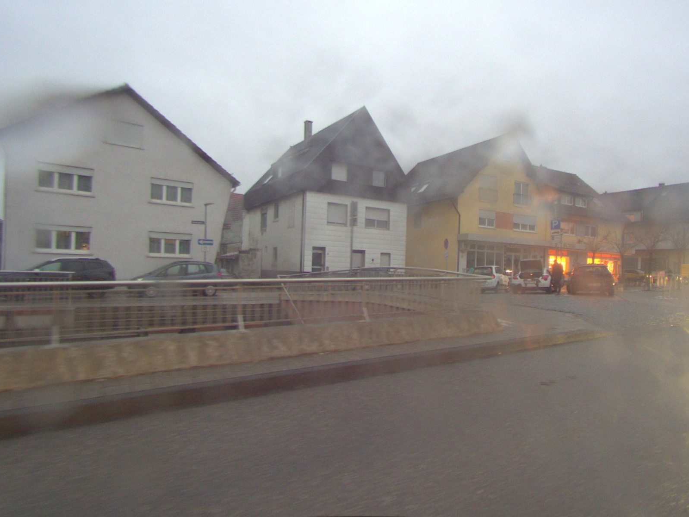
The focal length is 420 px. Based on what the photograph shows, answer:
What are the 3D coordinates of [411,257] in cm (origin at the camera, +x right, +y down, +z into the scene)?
(621, -8, 3877)

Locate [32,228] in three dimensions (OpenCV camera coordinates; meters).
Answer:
(-14.46, -1.34, 20.29)

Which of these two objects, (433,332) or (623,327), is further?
(623,327)

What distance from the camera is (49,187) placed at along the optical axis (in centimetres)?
2064

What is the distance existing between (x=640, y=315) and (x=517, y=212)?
1107 inches

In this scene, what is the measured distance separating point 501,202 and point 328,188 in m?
16.0

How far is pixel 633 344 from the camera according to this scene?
7336mm

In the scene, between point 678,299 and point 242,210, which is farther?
point 242,210

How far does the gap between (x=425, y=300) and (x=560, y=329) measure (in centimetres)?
270

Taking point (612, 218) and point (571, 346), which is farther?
point (612, 218)

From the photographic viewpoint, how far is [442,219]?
35109 mm

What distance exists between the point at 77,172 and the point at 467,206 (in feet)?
86.9

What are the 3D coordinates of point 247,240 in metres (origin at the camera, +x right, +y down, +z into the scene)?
(-8.92, -1.59, 39.59)

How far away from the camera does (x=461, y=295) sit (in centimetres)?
841

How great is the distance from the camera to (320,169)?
96.4 feet

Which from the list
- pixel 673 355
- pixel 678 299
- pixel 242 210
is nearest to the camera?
pixel 673 355

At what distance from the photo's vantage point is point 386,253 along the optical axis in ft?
107

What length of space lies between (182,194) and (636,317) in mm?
22069

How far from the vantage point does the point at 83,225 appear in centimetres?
2143

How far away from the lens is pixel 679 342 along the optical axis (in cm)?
744

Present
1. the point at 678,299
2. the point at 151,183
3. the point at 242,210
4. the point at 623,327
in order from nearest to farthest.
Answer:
the point at 623,327 → the point at 678,299 → the point at 151,183 → the point at 242,210

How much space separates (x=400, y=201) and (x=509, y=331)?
2590 cm

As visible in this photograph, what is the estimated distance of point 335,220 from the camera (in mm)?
30191
